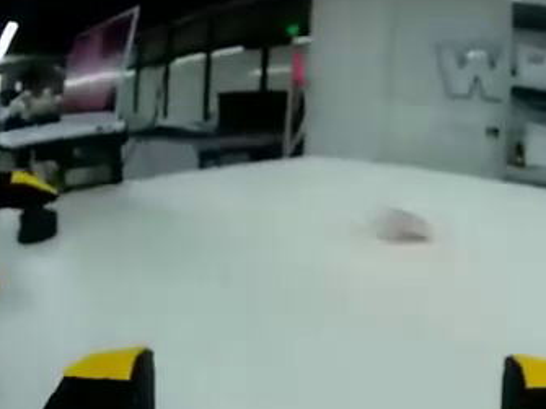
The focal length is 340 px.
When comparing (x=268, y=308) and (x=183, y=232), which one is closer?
(x=268, y=308)

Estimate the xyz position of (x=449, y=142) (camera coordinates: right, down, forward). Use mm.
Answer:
(1103, -394, 1933)

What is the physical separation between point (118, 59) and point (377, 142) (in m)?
1.96

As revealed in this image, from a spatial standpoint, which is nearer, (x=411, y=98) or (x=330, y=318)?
(x=330, y=318)

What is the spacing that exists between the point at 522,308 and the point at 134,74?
4.46m

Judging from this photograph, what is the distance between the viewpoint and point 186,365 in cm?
16.7

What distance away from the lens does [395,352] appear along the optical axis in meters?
0.18

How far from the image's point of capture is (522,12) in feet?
3.92

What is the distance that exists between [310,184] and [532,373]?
2.030 ft

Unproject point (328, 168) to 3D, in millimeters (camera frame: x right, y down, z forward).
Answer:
(148, -96, 908)

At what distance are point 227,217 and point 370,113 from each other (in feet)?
6.49

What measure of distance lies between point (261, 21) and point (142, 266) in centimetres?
314.0

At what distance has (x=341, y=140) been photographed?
7.612 feet

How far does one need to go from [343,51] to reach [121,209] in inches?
85.81

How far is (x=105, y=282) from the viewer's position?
24.9 cm

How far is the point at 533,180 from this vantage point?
4.273ft

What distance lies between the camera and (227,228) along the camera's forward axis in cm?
39.7

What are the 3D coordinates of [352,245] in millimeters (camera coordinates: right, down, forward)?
(84, 43, 353)

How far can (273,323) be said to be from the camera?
0.21 metres

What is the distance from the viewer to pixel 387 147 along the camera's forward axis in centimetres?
215.5

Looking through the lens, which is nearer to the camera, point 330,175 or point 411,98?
point 330,175

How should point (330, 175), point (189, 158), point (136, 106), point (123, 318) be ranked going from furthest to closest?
1. point (136, 106)
2. point (189, 158)
3. point (330, 175)
4. point (123, 318)

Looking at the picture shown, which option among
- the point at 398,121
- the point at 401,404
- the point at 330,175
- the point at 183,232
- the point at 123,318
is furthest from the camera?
the point at 398,121
